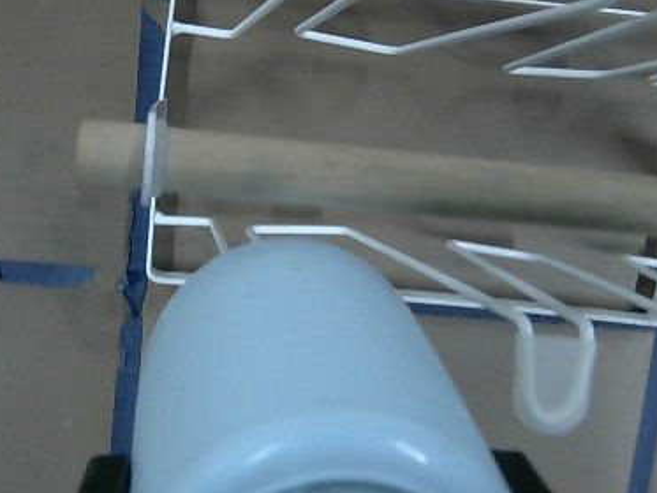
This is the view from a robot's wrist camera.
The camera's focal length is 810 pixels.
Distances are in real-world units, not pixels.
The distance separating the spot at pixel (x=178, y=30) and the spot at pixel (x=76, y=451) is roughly 0.187 meters.
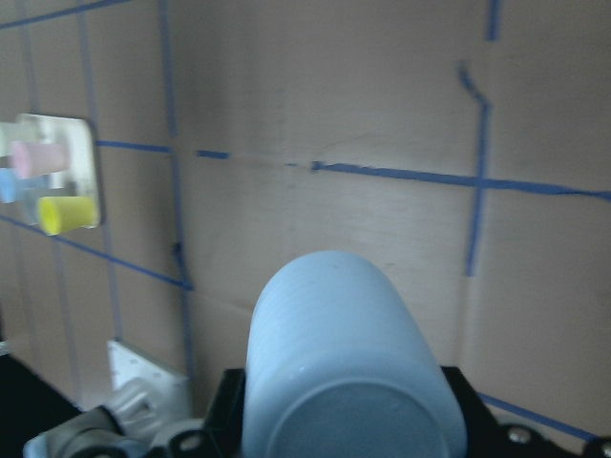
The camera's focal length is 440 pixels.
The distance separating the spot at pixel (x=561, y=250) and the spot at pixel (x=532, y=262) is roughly 0.029 meters.
